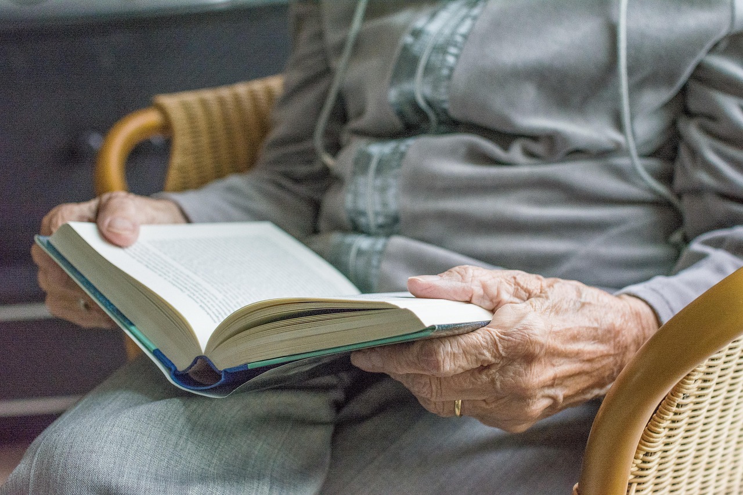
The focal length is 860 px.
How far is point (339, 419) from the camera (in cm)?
51.0
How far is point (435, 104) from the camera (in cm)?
59.9
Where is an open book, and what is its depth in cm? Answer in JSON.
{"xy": [237, 300], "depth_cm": 48.2}
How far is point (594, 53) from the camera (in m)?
0.55
